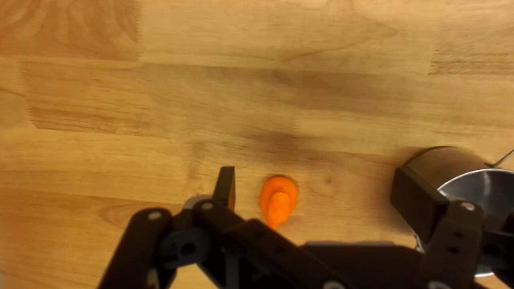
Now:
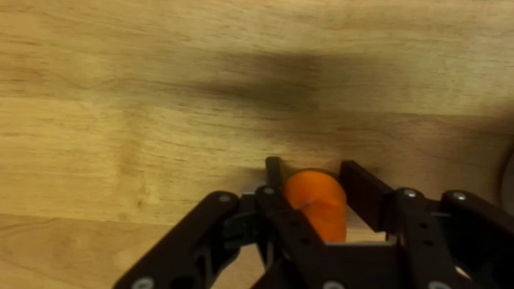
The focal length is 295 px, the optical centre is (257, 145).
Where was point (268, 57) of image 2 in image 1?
[271, 121]
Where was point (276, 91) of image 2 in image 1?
[275, 138]
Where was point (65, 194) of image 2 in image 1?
[155, 188]
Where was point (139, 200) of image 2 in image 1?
[197, 193]
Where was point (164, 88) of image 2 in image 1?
[215, 134]
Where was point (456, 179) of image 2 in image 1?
[372, 187]
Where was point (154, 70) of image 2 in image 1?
[210, 125]
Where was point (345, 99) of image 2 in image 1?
[312, 143]
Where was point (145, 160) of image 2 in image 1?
[202, 171]
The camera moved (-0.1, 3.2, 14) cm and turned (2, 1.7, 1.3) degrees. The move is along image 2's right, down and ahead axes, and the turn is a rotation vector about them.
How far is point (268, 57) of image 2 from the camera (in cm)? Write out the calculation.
In image 1: (271, 121)
Lens distortion: small
Corrected for the turn = (271, 121) rotated by (-2, -1.7, -1.3) degrees = (262, 131)
Disparity in y = 131 − 57 = 74 px
Pixels from centre = 131 − 145 = -14 px
Depth = (focal length × move down − pixels from centre × move ahead) ÷ disparity = (295 × 3.2 − (-14) × 14) ÷ 74 = (944 − (-196)) ÷ 74 = 1140 ÷ 74 = 15.4 cm
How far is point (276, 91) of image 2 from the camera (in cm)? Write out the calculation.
In image 1: (275, 138)
Lens distortion: small
Corrected for the turn = (275, 138) rotated by (-2, -1.7, -1.3) degrees = (266, 148)
Disparity in y = 148 − 91 = 57 px
Pixels from centre = 148 − 145 = 3 px
Depth = (focal length × move down − pixels from centre × move ahead) ÷ disparity = (295 × 3.2 − 3 × 14) ÷ 57 = (944 − 42) ÷ 57 = 902 ÷ 57 = 15.8 cm
